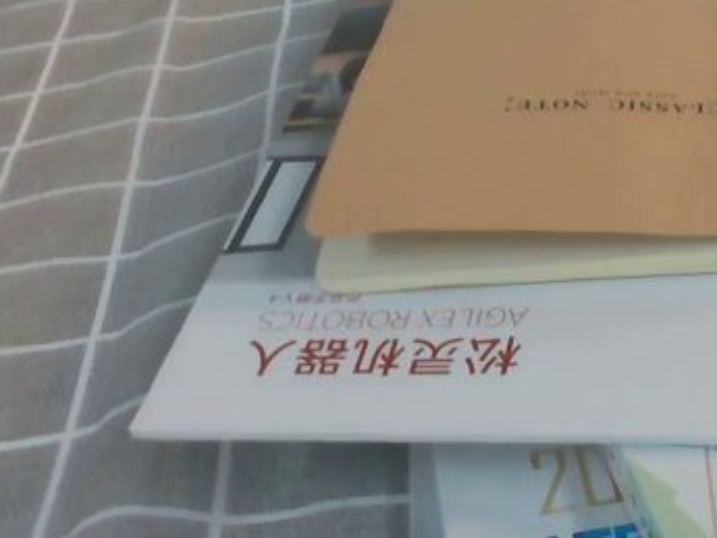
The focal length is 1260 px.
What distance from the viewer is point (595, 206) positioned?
27.3 cm

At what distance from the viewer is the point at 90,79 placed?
1.571 feet

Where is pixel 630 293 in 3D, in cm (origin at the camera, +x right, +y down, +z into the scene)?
(5.8, 0.5, 26.6)

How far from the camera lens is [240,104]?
0.44 metres

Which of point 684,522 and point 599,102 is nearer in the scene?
point 684,522

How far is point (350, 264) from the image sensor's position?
0.29m

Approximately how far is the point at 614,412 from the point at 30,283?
20.6 cm

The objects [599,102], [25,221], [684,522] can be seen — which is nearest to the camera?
[684,522]

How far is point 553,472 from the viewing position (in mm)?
256

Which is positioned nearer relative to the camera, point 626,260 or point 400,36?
point 626,260

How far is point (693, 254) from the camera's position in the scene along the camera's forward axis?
0.26 metres

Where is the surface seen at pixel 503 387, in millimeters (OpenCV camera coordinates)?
(30, 24, 254)

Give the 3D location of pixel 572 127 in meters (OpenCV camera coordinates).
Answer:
(0.051, -0.034, 0.298)

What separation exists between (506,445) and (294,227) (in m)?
0.08

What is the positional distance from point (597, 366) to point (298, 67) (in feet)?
0.76

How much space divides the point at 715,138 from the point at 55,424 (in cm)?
18.1

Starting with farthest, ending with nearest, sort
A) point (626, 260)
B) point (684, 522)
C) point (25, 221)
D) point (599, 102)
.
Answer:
point (25, 221)
point (599, 102)
point (626, 260)
point (684, 522)

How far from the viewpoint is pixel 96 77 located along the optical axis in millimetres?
480

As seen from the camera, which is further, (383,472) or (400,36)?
(400,36)

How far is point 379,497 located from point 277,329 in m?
0.04

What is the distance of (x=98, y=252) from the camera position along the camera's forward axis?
15.36 inches

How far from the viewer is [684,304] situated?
0.854 feet

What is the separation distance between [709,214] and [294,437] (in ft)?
0.33
